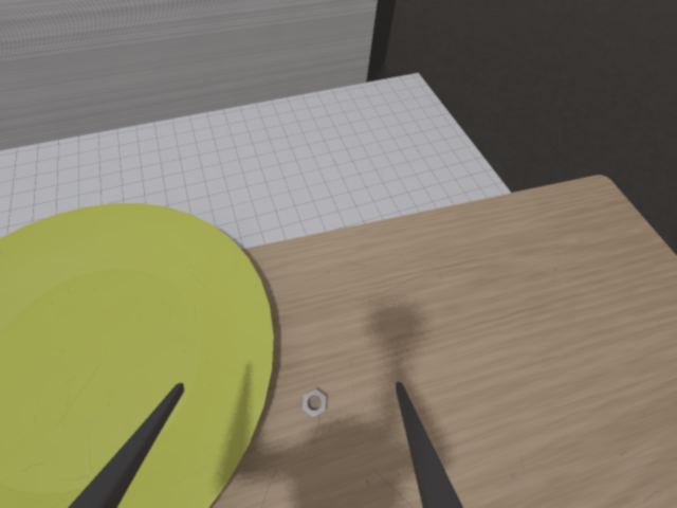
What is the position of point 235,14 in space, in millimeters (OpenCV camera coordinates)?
(-145, -337, 456)

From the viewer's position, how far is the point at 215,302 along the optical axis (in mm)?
261

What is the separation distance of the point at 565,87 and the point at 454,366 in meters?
2.451

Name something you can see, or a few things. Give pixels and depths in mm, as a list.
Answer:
- nut (308, 397): 232 mm
- plate (122, 349): 245 mm

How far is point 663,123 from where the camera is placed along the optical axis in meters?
1.886

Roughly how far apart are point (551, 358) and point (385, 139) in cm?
27.2

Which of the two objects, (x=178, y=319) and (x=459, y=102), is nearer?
(x=178, y=319)

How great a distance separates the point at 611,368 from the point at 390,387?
0.182m

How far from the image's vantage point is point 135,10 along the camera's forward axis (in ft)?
1.358

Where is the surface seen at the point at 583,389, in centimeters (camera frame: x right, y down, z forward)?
(19.1, 10.6, 25.3)

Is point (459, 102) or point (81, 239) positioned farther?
point (459, 102)

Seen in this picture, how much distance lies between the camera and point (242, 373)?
0.758ft

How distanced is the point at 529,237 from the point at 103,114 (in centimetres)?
61.9

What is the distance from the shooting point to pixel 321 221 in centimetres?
31.6

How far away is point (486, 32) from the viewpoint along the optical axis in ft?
7.425

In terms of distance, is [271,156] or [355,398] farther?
[271,156]

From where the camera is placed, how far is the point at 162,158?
344 millimetres

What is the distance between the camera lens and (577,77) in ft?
6.753
